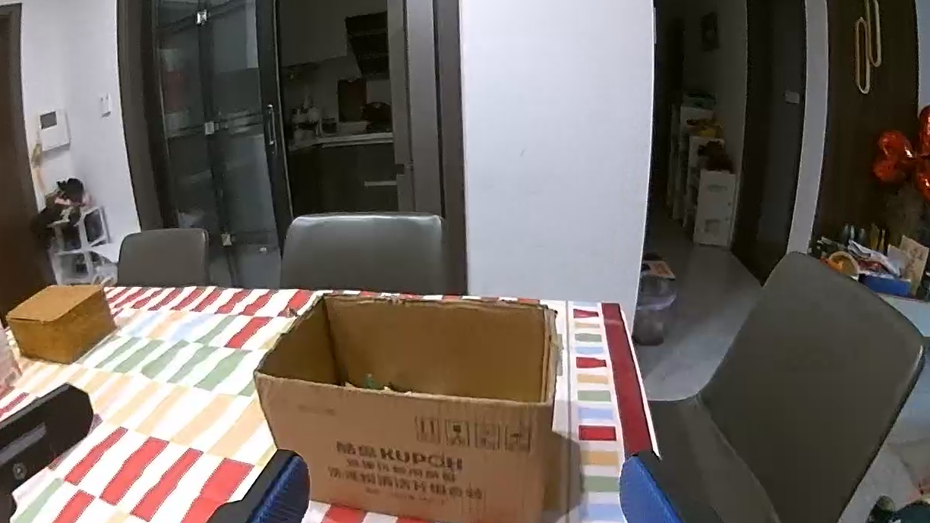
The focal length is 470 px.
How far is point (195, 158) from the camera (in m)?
1.706
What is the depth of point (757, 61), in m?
2.383
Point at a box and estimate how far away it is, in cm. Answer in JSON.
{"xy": [413, 409], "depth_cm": 31.6}
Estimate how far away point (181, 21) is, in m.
1.404
